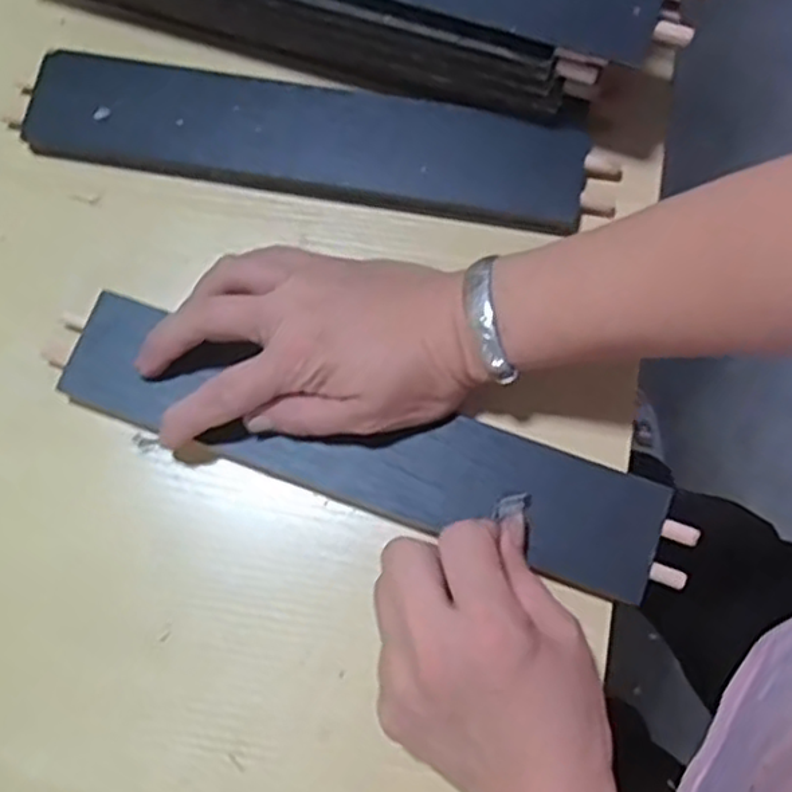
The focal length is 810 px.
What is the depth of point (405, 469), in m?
0.37
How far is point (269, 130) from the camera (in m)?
0.41
